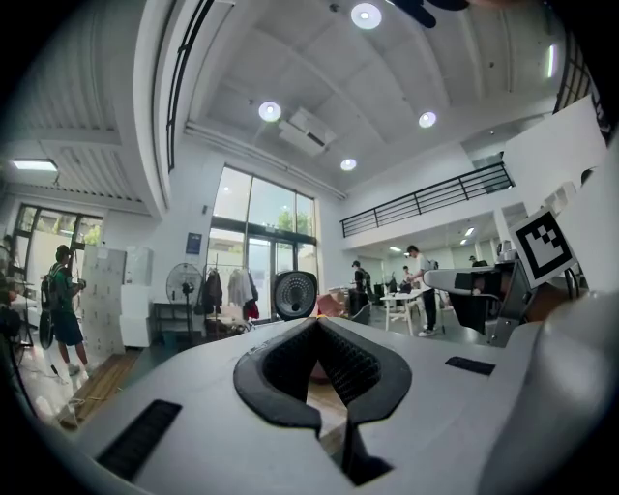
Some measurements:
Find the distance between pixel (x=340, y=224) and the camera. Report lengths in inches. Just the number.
246.4
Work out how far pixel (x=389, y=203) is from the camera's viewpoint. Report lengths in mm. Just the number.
4750
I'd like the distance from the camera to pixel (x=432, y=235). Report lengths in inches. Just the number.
165.2
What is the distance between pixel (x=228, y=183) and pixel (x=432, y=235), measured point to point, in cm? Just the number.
656.3
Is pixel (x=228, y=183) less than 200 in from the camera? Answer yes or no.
yes
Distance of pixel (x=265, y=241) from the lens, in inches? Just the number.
159.9
